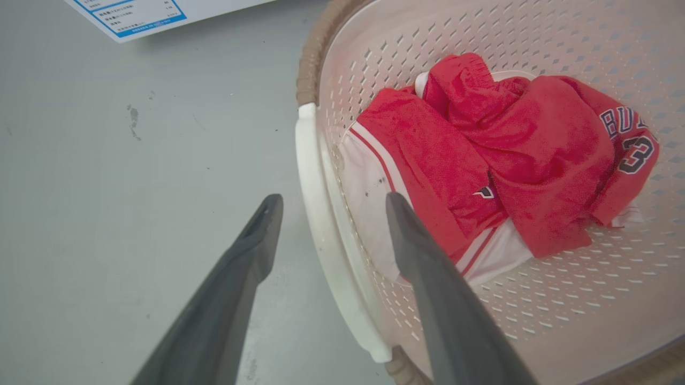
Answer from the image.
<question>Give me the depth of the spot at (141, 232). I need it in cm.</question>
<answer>Estimated at 28.1 cm.</answer>
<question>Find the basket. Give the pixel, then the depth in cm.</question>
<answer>(481, 37), 22.3 cm</answer>
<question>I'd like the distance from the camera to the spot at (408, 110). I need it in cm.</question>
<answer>It's about 23.9 cm away.</answer>
